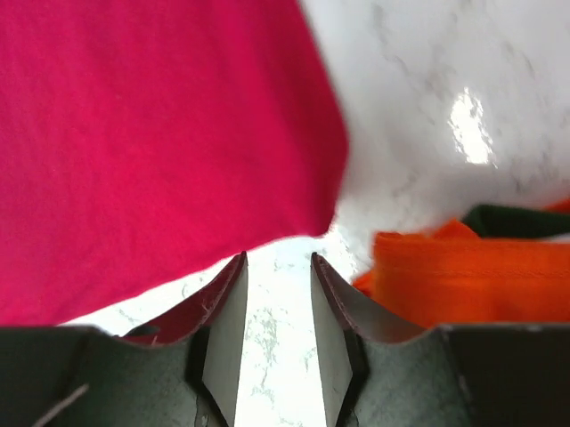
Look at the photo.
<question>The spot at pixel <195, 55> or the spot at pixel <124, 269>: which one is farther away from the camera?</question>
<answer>It's the spot at pixel <124, 269>.</answer>
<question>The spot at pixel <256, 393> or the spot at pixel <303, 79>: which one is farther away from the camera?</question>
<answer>It's the spot at pixel <256, 393>.</answer>
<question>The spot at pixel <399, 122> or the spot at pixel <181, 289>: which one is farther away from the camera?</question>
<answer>It's the spot at pixel <181, 289>.</answer>
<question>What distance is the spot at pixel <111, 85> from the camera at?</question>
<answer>19.4 centimetres.</answer>
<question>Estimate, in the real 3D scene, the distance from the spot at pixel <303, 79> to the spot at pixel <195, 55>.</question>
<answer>About 5.6 centimetres, straight-line.</answer>
